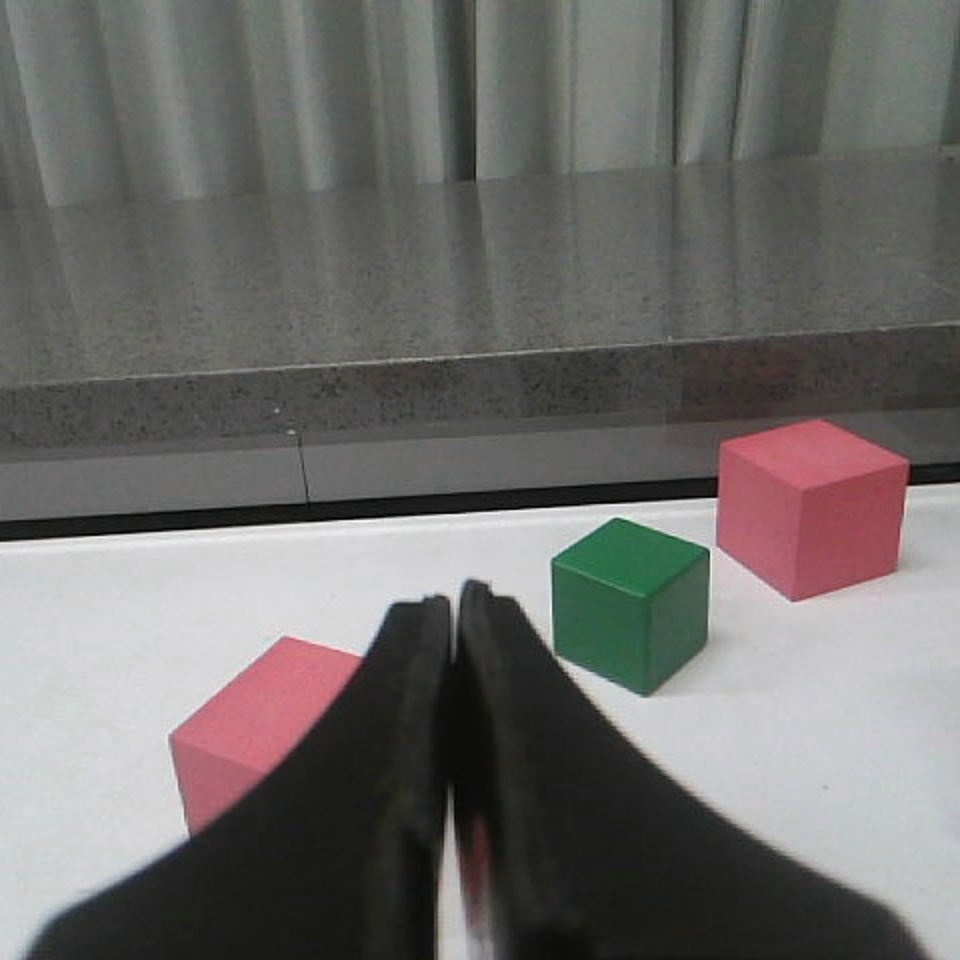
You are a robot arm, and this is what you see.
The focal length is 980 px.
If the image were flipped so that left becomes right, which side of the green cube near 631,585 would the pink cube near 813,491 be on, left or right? left
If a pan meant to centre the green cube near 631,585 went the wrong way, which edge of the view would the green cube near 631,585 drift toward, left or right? right
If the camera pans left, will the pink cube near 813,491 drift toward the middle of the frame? no
